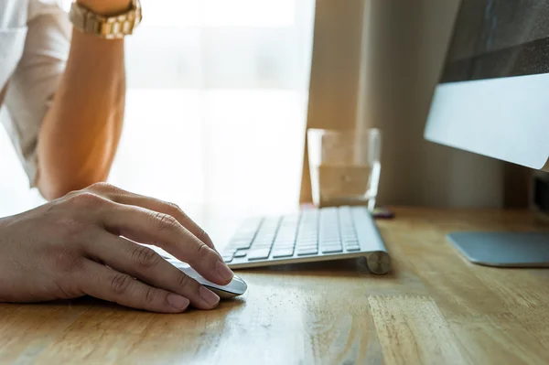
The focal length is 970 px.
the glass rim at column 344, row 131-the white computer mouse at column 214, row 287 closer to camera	white computer mouse
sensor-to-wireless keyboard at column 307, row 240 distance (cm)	82.5
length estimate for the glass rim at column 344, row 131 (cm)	8.7
